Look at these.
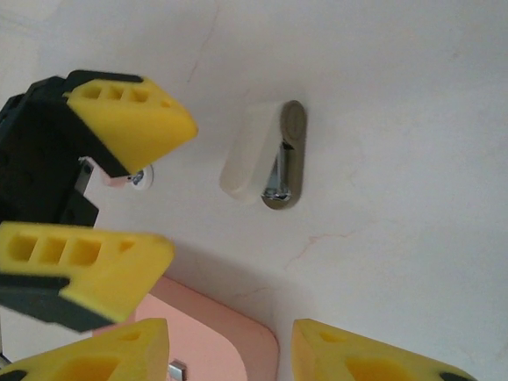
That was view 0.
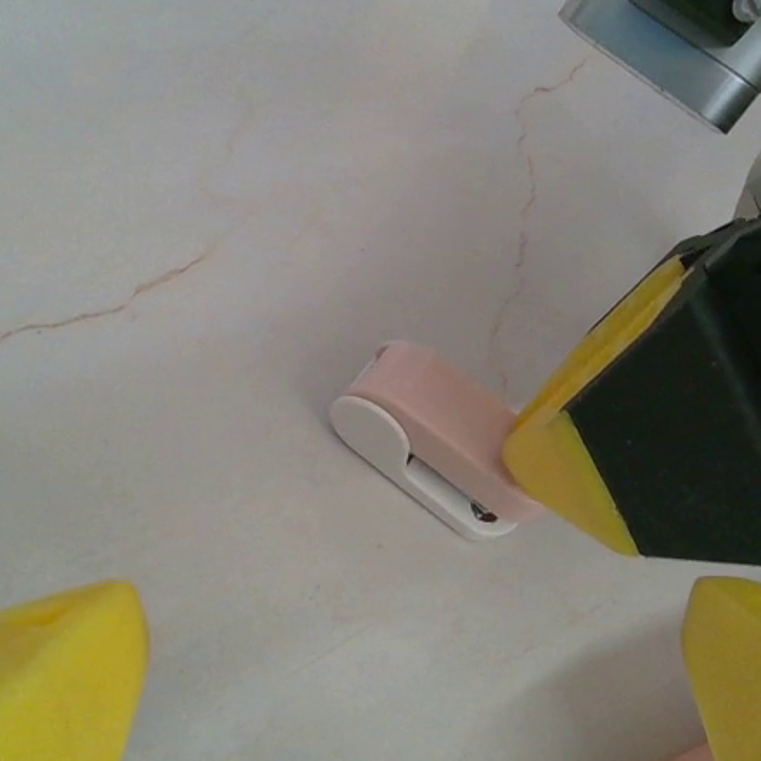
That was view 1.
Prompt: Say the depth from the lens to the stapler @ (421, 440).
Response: 0.184 m

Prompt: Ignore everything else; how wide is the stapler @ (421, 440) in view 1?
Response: 0.039 m

